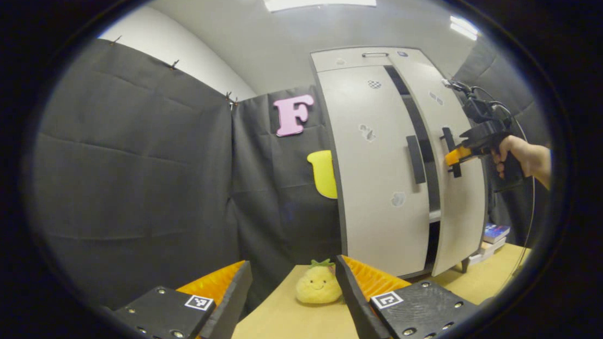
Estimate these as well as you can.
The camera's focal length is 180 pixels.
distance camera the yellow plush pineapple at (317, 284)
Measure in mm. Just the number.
624
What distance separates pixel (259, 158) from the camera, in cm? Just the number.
121.2
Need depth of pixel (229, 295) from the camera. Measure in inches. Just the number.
3.2
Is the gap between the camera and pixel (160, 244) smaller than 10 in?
No.
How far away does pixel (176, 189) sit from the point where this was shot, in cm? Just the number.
74.6
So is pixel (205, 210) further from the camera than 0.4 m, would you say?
Yes.
